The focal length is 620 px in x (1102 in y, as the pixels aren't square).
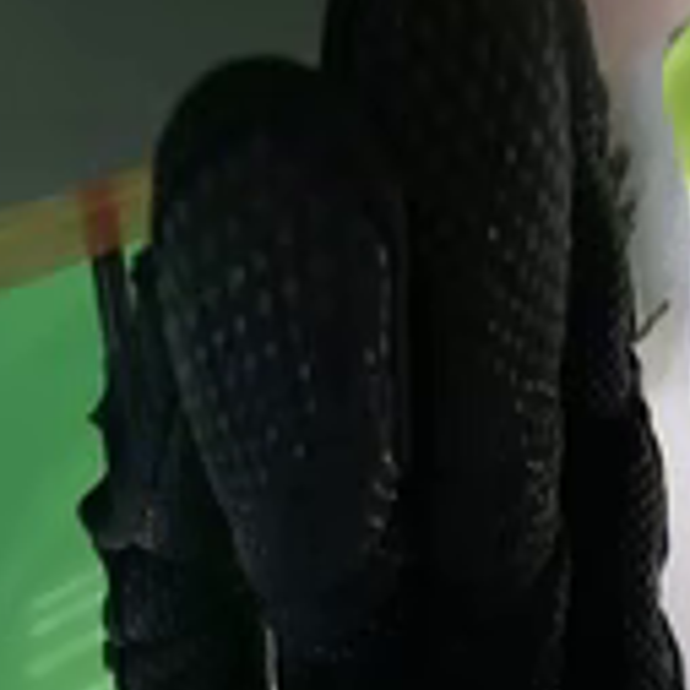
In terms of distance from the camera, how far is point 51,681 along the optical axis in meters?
1.17

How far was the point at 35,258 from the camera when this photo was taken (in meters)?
0.40

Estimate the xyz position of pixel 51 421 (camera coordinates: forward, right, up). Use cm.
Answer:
(116.7, -52.7, -7.8)

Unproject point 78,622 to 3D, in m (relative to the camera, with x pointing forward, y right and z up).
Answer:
(1.179, -0.488, -0.289)

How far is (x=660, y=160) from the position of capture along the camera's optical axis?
2616 mm

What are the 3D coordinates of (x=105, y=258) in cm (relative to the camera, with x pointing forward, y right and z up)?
(44.4, -16.4, 3.4)

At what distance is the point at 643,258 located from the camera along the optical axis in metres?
2.75

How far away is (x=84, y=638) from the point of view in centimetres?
118.1

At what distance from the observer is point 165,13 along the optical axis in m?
0.23

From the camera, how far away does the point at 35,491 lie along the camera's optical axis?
3.811 feet

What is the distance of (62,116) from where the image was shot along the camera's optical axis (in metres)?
0.26

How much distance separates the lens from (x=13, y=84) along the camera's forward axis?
0.751 feet
